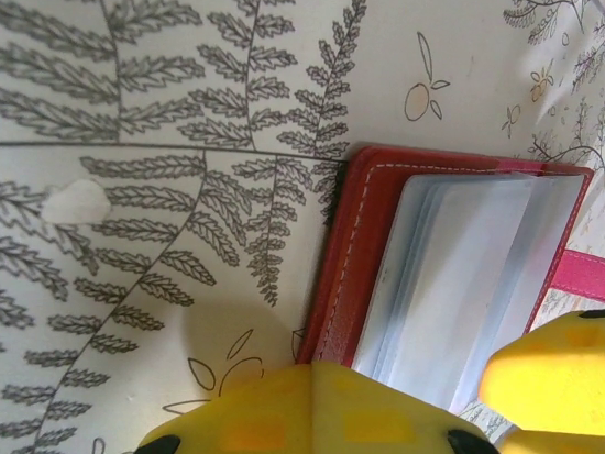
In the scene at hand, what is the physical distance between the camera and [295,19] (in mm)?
62

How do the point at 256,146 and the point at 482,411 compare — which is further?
the point at 482,411

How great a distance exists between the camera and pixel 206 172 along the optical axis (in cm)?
6.1

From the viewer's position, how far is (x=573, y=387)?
114 millimetres

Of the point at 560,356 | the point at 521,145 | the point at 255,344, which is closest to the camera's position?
the point at 255,344

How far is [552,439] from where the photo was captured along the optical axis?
88 mm

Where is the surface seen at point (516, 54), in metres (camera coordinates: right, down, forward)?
(0.057, -0.046, 0.112)

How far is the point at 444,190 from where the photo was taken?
0.10 meters

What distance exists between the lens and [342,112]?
7.6 cm

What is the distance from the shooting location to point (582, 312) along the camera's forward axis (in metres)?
0.13

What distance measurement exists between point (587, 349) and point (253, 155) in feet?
0.35

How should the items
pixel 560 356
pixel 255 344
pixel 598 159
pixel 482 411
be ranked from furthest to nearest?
pixel 482 411, pixel 598 159, pixel 560 356, pixel 255 344

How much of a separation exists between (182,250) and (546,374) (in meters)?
0.11

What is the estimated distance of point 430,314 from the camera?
0.381ft

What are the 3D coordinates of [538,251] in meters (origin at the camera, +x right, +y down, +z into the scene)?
(0.095, 0.010, 0.171)

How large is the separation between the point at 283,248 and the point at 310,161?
0.65 inches

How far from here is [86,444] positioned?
6.4cm

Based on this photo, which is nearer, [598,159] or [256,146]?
[256,146]

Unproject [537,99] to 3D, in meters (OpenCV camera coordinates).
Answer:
(0.073, -0.040, 0.132)

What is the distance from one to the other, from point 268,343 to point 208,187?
37 mm

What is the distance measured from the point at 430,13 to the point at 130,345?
0.08m

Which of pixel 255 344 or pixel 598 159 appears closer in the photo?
pixel 255 344

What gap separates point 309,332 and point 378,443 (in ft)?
0.11
